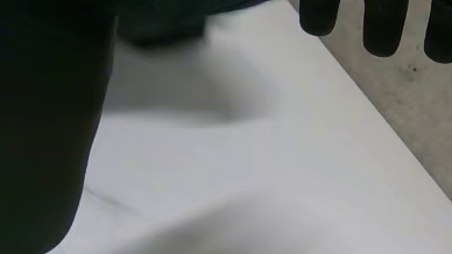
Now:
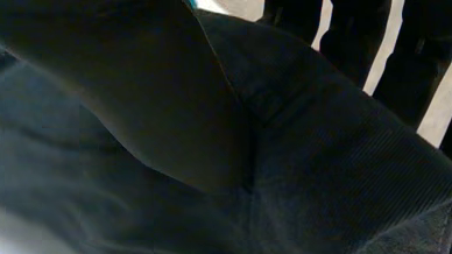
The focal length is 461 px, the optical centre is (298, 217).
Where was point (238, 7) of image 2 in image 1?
out of view
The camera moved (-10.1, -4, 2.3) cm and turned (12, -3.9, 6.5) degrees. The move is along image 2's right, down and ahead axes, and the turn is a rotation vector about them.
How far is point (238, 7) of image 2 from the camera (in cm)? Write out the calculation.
Match in image 1: out of view, so can't triangulate
Estimated depth ≈ 81.5 cm
